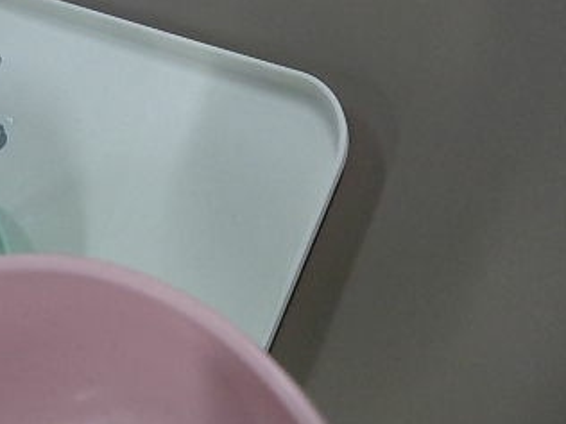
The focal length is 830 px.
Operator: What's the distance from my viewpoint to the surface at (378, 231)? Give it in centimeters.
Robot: Around 35.1cm
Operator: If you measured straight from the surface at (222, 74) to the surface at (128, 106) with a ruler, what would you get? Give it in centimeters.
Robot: Around 5.4cm
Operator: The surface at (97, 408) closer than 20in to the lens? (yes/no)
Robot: Yes
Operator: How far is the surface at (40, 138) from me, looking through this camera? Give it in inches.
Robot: Around 17.1in
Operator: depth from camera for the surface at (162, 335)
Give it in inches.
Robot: Around 7.3in
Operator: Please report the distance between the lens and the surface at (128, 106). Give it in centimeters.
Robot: Around 41.7cm
